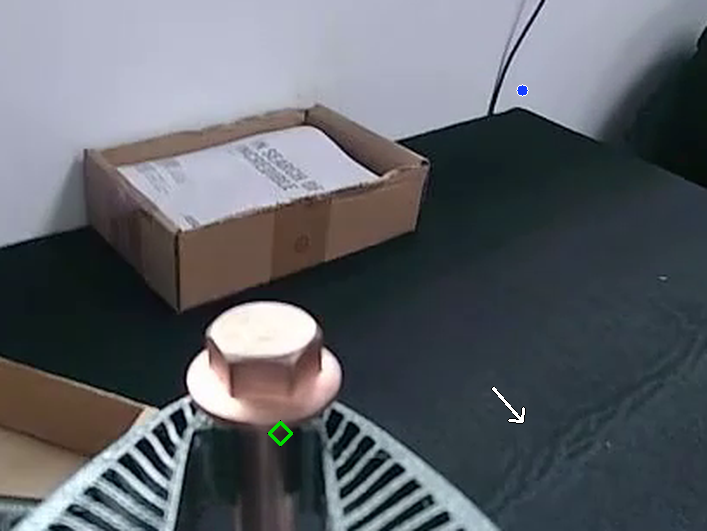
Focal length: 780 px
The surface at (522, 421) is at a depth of 0.484 m.
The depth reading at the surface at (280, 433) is 0.117 m.
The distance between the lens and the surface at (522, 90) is 0.966 m.
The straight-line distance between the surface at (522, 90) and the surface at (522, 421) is 0.580 m.
